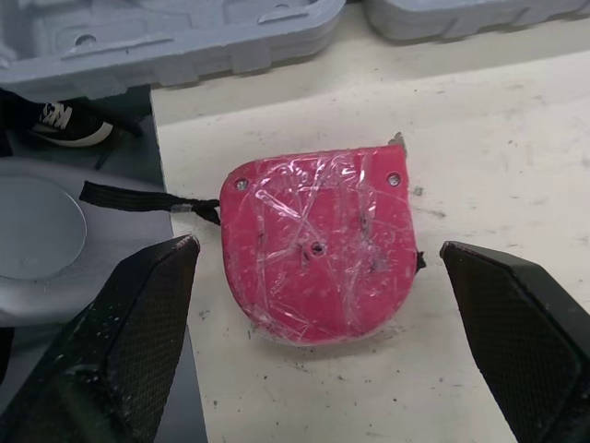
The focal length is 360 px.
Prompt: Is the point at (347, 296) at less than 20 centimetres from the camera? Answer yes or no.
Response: Yes

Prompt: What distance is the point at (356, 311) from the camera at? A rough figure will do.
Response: 10 centimetres

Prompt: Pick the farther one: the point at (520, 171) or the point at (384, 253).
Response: The point at (520, 171)

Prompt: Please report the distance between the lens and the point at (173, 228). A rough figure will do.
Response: 12 centimetres

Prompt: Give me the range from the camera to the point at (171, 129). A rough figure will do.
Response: 13 centimetres

